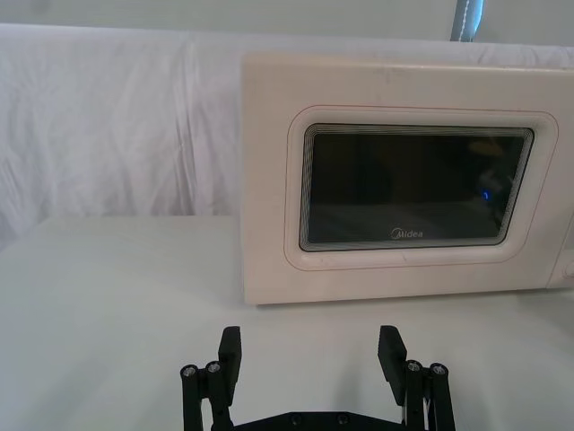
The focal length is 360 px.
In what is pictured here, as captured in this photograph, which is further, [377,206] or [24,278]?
[24,278]

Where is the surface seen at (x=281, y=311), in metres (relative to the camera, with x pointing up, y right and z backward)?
(-0.103, -0.009, -0.385)

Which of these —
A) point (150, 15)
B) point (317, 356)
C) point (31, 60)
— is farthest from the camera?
point (150, 15)

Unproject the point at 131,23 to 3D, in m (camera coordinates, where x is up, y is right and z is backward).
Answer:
(0.433, -0.357, -0.793)

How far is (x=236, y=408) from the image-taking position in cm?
27.5

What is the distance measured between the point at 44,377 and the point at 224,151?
0.45 meters

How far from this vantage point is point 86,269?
45.5 centimetres

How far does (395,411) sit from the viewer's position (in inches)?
10.83

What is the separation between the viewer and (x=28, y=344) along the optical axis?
0.33 meters

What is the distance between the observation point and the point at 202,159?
2.162 feet

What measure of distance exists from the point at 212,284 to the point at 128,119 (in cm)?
36.8

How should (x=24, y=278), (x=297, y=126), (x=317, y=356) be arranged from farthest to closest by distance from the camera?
(x=24, y=278)
(x=317, y=356)
(x=297, y=126)

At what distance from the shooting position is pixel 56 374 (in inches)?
11.87

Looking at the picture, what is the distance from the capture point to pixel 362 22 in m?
0.85

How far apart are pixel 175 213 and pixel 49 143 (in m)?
0.25

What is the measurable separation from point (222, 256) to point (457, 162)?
317 millimetres

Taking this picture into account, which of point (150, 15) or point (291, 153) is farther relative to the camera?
point (150, 15)

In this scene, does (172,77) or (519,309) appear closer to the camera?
(519,309)

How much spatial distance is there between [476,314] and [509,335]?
1.42 inches

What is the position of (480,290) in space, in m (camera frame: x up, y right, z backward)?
(-0.085, 0.217, -0.403)

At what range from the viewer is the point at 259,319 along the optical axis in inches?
14.72

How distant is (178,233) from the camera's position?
1.827ft
